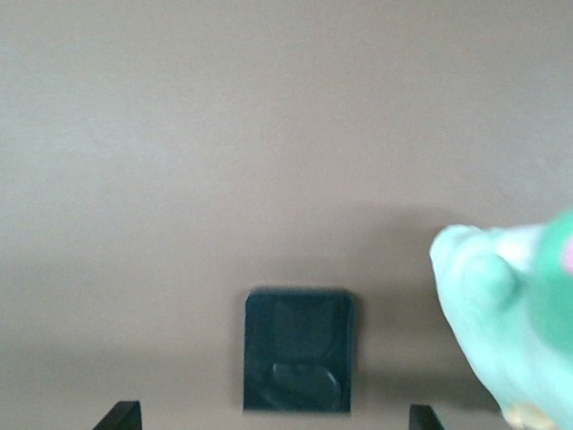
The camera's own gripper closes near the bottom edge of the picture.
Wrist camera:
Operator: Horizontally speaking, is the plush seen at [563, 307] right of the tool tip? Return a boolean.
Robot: True
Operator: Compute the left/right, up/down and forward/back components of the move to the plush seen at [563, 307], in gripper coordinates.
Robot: Right: 0.104 m, then up: 0.038 m, then forward: 0.006 m
